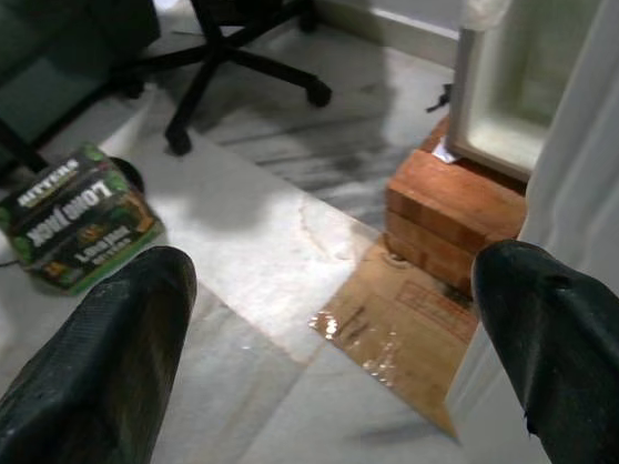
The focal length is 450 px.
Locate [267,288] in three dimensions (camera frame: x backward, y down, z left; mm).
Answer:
(-869, 109, 80)

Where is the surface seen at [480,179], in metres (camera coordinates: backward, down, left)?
(-0.682, -0.079, -0.259)

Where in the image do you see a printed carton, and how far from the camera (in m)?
[80, 214], 0.837 m

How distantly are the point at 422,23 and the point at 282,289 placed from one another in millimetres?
742

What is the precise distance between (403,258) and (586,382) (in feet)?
2.603

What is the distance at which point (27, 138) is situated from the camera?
109.3 centimetres

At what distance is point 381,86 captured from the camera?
3.653ft

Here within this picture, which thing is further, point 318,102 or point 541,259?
point 318,102

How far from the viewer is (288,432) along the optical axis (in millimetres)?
728

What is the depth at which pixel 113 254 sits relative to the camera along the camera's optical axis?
914mm

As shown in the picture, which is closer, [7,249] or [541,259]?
[541,259]

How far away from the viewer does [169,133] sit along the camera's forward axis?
1.029 metres

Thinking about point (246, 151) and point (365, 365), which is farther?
point (246, 151)

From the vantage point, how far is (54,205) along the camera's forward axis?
85.2 centimetres

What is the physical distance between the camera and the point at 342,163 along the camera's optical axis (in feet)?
3.281

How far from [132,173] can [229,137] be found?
0.241m

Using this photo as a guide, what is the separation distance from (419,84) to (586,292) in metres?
1.112

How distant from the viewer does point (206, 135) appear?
3.642ft
